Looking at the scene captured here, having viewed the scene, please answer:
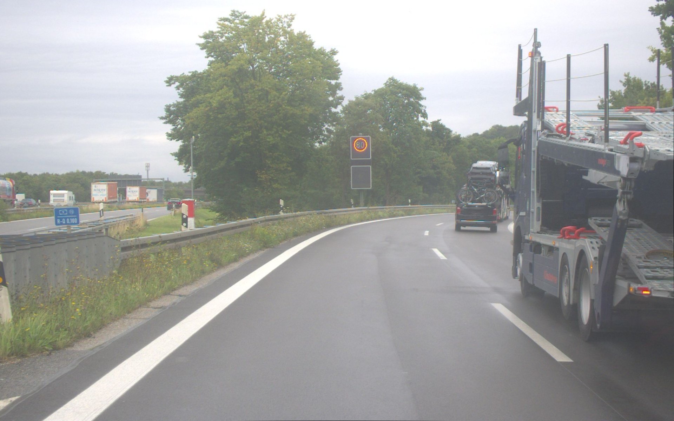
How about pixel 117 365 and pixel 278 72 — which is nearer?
pixel 117 365

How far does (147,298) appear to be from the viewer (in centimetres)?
1565

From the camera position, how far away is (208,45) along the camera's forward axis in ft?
175

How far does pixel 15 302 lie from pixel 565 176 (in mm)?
7891

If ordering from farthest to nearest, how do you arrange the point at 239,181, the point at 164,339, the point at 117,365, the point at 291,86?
1. the point at 239,181
2. the point at 291,86
3. the point at 164,339
4. the point at 117,365

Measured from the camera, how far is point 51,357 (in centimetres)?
1082

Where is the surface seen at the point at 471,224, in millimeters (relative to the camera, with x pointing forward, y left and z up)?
(52074, -5938, -759)

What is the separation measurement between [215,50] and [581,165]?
38181 mm

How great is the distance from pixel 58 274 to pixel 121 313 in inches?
37.5

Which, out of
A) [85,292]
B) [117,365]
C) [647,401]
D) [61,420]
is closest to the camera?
[61,420]

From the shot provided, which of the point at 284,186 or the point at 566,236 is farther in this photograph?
the point at 284,186

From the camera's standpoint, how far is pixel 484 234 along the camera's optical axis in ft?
172

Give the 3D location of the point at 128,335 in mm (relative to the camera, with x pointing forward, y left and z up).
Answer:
(12637, 2166, -1350)

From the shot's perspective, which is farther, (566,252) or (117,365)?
(566,252)

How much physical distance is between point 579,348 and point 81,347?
4995mm

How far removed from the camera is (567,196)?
16.5 m

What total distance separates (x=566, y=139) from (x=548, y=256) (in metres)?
1.98

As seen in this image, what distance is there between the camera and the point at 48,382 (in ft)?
31.8

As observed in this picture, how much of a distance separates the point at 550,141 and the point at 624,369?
551cm

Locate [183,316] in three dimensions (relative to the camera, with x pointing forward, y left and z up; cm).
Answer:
(1467, 185, -134)

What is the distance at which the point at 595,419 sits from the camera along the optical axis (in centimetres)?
853

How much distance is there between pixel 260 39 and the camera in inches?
1955

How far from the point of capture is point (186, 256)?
20.3 meters
